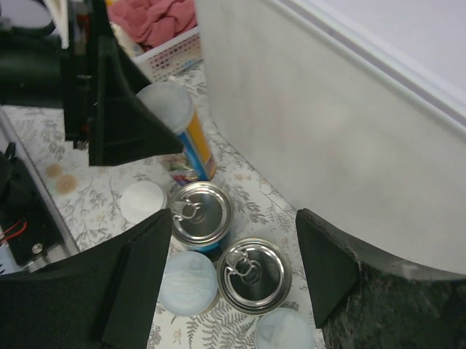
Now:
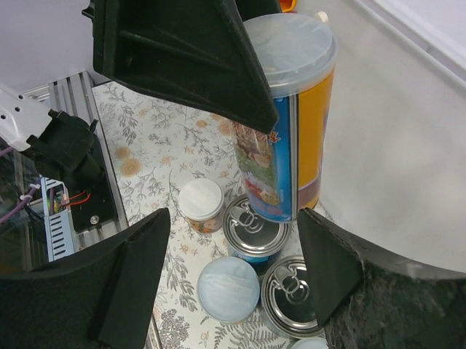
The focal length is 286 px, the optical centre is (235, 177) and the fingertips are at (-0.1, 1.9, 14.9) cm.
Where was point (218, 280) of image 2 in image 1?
[176, 277]
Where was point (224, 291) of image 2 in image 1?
[184, 286]
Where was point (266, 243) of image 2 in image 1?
[215, 230]
